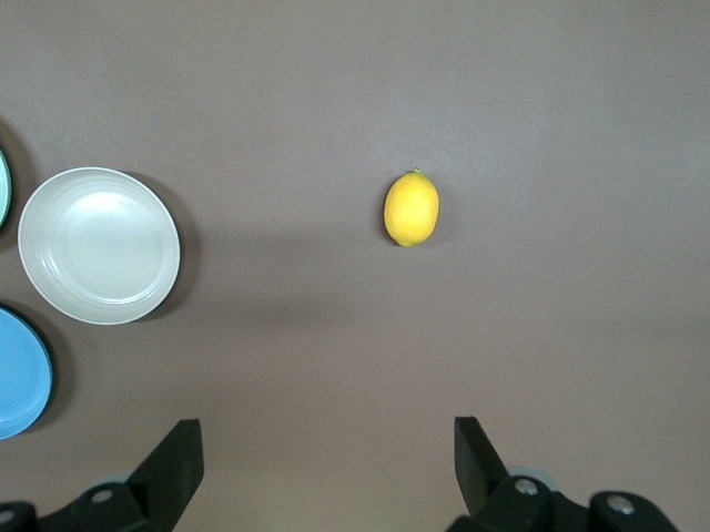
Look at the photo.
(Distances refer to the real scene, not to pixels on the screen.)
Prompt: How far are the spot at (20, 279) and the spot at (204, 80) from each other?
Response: 36.1 centimeters

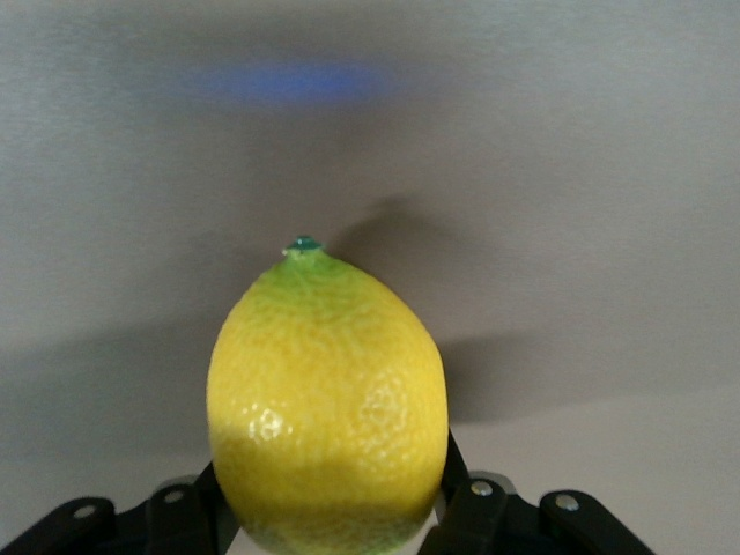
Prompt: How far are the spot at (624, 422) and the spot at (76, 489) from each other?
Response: 23.0 centimeters

